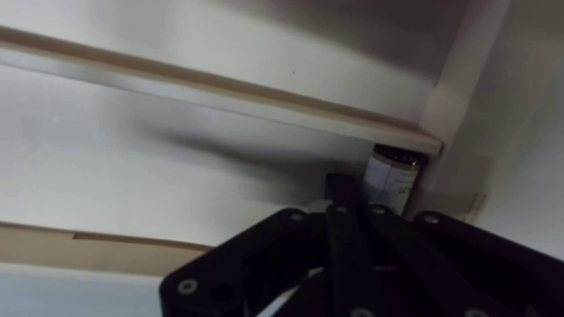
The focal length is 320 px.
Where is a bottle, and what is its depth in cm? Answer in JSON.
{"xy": [389, 181], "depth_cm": 15.8}
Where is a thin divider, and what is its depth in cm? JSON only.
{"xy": [247, 96], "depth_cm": 14.8}
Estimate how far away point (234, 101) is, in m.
0.139
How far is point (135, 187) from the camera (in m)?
0.166
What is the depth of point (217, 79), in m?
0.153
